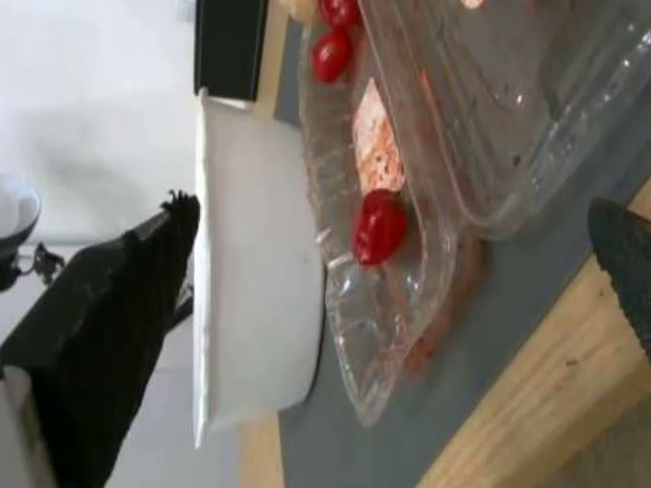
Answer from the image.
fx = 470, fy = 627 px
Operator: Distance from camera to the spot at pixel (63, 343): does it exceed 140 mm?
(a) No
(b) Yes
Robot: a
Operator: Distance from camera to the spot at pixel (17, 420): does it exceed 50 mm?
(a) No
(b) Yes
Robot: b
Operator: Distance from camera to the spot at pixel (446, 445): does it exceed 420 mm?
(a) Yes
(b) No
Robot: b
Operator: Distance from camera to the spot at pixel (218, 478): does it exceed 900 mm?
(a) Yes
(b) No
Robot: a
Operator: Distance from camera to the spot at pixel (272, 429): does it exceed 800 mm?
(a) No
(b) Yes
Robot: a
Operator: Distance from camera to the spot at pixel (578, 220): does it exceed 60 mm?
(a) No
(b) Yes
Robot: b
